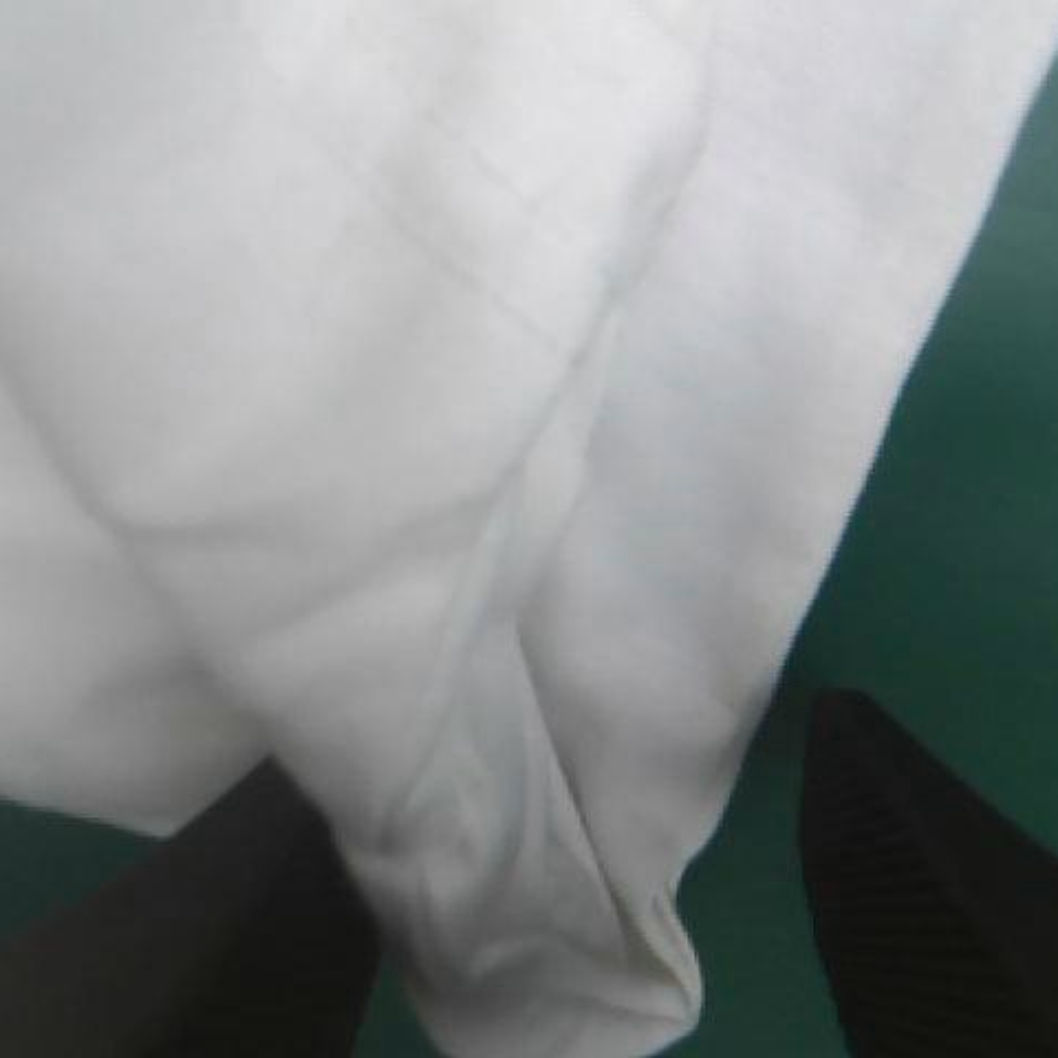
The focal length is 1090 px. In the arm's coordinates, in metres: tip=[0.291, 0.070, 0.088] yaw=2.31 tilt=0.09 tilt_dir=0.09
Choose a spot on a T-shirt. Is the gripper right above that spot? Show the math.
T-shirt: at (552, 929)
Where the gripper would land: (603, 748)
Error right in the image ~ -0.005 m
Error up in the image ~ -0.019 m
Image right, in the arm's axes = (cos(yaw), sin(yaw)) = (cos(2.31), sin(2.31)) = (-0.674, 0.739)
Image up, in the arm's axes = (-sin(yaw), cos(yaw)) = (-0.739, -0.674)
Move = error right * image right + error up * image up = -0.005 * (-0.674, 0.739) + (-0.019) * (-0.739, -0.674) = (0.017, 0.009) m
Goal = tip + move = (0.291, 0.070) + (0.017, 0.009) = (0.308, 0.079) m
Distance to move = sqrt(0.017**2 + 0.009**2) = 0.019 m
Lined up (within 0.02 m)? 0.019 < 0.02, so yes
